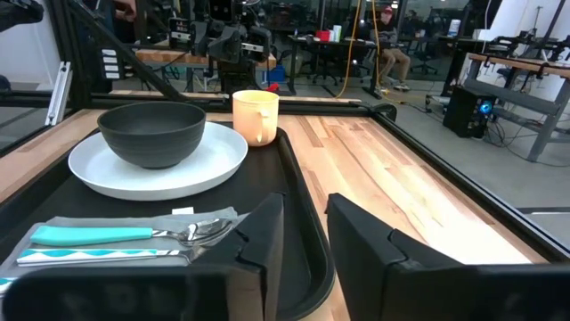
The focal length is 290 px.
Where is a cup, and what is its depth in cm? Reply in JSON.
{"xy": [260, 103], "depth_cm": 49.4}
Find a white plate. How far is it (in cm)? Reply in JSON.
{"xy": [119, 179], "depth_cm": 39.9}
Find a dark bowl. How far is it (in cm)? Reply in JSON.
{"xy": [145, 146], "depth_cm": 37.2}
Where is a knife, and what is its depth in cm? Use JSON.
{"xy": [34, 257], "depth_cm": 26.2}
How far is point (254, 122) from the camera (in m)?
0.506
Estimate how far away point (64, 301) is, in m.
0.034
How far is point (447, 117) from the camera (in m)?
3.215
